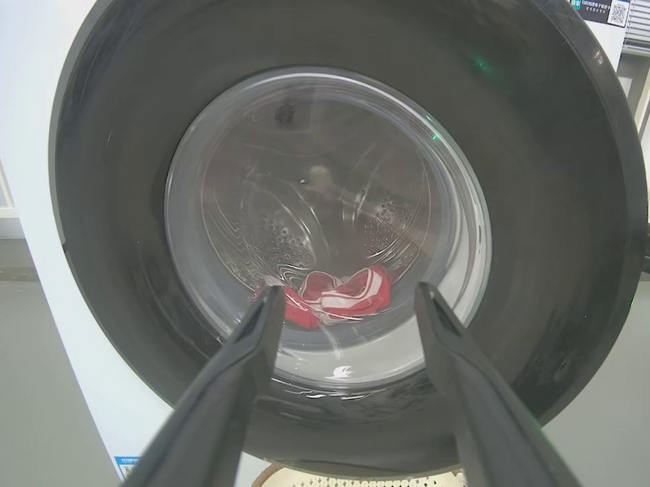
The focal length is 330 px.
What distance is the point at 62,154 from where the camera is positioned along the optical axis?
11.59 inches

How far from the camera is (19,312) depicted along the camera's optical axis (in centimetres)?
112.0

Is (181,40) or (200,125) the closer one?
(181,40)

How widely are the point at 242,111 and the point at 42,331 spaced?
3.566 feet

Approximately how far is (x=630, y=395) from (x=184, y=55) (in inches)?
43.04

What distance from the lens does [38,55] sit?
0.996 ft

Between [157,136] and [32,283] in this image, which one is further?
[32,283]

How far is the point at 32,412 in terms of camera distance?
0.740m

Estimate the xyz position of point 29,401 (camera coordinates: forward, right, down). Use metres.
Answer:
(0.773, -0.673, 0.360)

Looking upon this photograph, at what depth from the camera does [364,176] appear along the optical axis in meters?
0.382

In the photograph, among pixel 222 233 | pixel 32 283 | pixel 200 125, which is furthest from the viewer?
pixel 32 283

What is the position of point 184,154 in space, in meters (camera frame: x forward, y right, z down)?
(0.349, -0.139, -0.089)

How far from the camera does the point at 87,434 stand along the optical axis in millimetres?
674

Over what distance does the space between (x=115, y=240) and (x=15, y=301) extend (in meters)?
1.215

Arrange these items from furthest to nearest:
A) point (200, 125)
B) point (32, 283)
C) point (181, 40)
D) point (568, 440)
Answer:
point (32, 283), point (568, 440), point (200, 125), point (181, 40)

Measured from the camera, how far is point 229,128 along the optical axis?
0.350 meters

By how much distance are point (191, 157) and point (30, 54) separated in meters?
0.151

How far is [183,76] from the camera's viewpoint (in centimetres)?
29.8

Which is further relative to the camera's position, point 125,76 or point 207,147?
point 207,147

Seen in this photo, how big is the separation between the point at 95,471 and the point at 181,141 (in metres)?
0.640

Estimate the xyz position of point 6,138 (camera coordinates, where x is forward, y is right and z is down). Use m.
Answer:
(0.325, -0.293, -0.097)

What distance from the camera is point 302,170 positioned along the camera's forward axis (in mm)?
390

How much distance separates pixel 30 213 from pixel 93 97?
14.8 cm
